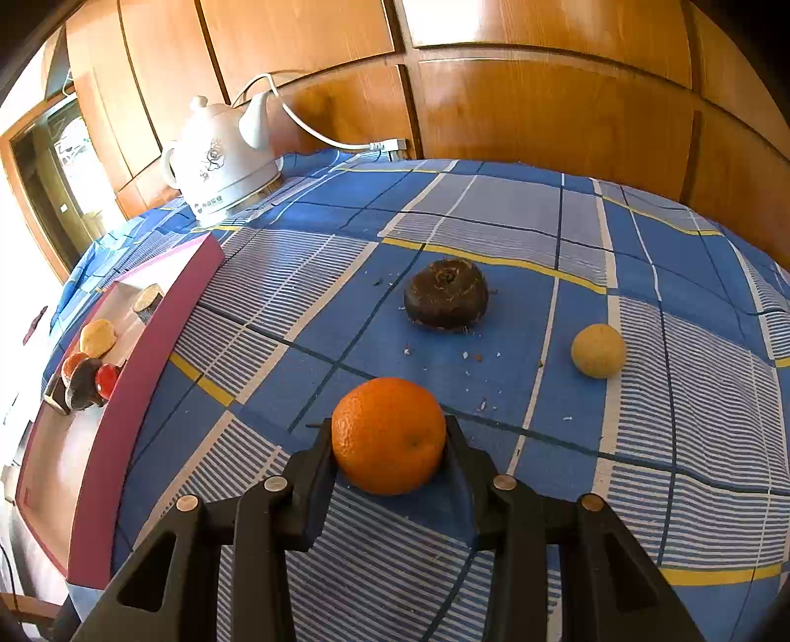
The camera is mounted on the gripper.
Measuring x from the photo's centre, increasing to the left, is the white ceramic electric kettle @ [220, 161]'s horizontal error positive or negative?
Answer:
positive
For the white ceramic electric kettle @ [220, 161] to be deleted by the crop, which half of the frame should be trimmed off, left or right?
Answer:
left
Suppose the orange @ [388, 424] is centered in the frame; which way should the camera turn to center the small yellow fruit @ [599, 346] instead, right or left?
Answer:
right
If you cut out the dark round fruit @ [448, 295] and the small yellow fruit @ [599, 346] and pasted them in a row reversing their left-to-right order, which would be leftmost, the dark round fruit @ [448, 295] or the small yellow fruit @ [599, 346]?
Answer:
the small yellow fruit
